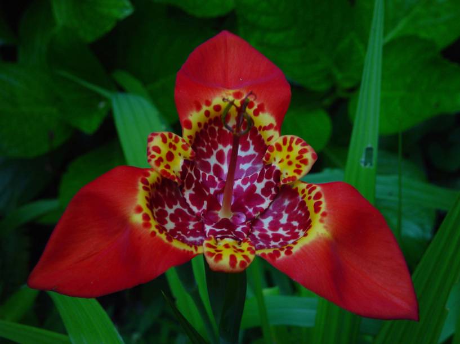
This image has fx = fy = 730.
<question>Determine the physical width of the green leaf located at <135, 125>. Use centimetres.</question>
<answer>That'd be about 2.0 cm.</answer>
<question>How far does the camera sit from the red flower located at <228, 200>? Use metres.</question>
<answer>The depth is 0.254 m.</answer>
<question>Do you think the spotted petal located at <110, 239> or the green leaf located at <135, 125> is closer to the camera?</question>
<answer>The spotted petal is the nearer one.</answer>
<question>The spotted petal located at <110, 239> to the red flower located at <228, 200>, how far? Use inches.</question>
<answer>It's about 1.9 in.</answer>
